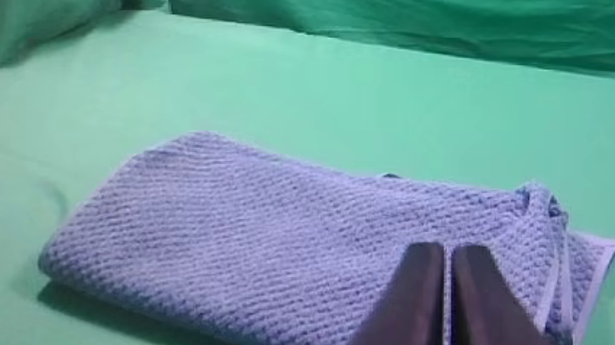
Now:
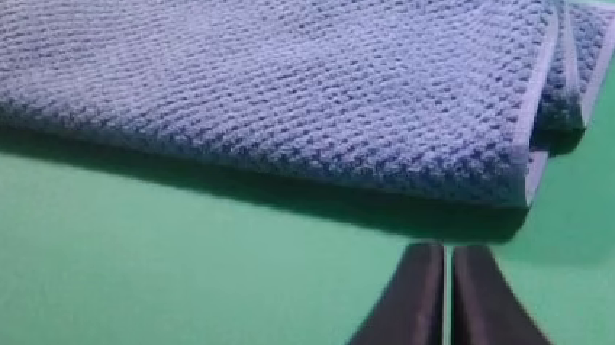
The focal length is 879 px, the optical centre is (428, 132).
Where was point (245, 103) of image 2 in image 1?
[313, 310]
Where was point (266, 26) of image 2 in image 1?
[328, 237]
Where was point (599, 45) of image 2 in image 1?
[590, 279]
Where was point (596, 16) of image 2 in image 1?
[588, 251]
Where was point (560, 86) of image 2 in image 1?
[558, 321]
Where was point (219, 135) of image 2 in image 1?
[292, 338]
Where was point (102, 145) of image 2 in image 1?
[196, 331]
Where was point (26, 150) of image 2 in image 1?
[136, 329]
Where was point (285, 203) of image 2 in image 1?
out of view
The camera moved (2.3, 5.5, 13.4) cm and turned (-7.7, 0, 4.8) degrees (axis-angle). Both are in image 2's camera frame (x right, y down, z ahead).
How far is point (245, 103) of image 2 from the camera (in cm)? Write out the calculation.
Match in image 1: (313, 310)
Lens distortion: small
With the camera's turn undone = (313, 310) rotated by (7.7, 0, -4.8) degrees = (325, 198)
Disparity in y = 198 − 103 = 95 px
Pixels from centre = 198 − 132 = 66 px
Depth = (focal length × move down − pixels from centre × move ahead) / disparity = (879 × 5.5 − 66 × 13.4) / 95 = (4834.5 − 884.4) / 95 = 3950.1 / 95 = 41.6 cm
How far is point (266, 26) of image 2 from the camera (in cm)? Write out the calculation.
Match in image 1: (328, 237)
Lens distortion: small
With the camera's turn undone = (328, 237) rotated by (7.7, 0, -4.8) degrees = (333, 126)
Disparity in y = 126 − 26 = 100 px
Pixels from centre = 126 − 132 = -6 px
Depth = (focal length × move down − pixels from centre × move ahead) / disparity = (879 × 5.5 − (-6) × 13.4) / 100 = (4834.5 − (-80.4)) / 100 = 4914.9 / 100 = 49.1 cm
